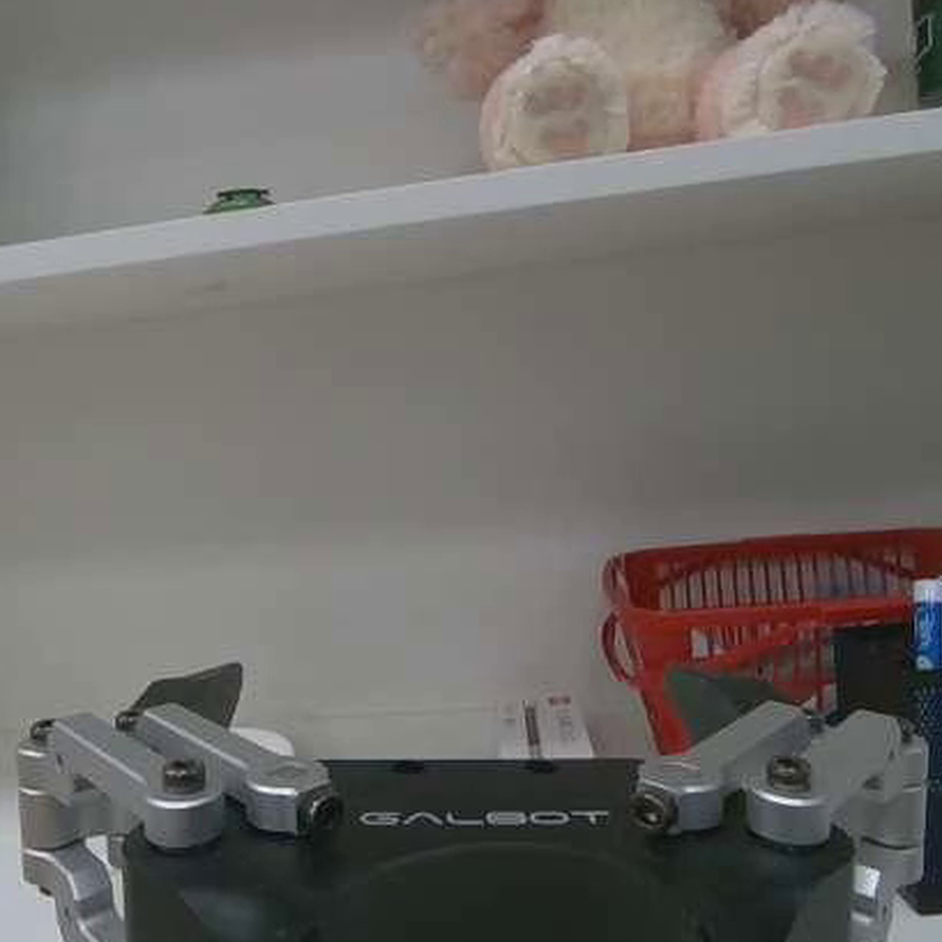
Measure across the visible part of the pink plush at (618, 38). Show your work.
Real size: about 24.2 cm
Opposite edges: (418, 38), (874, 38)
Apparent size = 874 - 418 = 456 px
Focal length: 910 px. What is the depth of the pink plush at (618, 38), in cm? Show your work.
Depth = focal length * real size / apparent size = 910 * 24.2 / 456 = 48.3 cm
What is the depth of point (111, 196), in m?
0.69
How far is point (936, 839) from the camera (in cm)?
38.7
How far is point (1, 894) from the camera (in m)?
0.50
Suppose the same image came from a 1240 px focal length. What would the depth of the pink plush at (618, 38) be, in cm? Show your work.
Depth = focal length * real size / apparent size = 1240 * 24.2 / 456 = 65.8 cm
